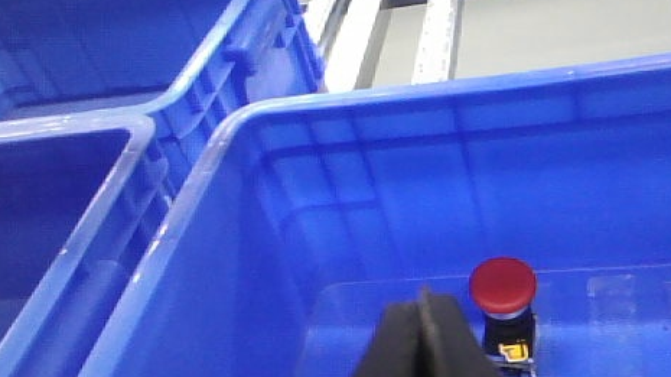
The red button at pixel x=502, y=282: how wide (inches)? -> 1.5
